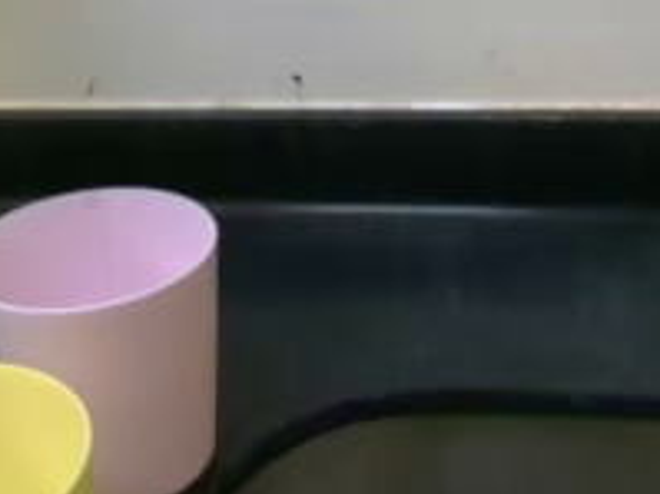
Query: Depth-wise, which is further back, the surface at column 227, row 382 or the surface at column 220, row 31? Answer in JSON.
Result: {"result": "surface at column 220, row 31"}
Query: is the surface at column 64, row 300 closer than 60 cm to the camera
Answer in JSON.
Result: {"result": true}
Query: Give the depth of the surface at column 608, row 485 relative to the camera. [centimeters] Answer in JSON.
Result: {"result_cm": 39.0}
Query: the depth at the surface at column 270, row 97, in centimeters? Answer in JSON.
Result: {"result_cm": 50.4}
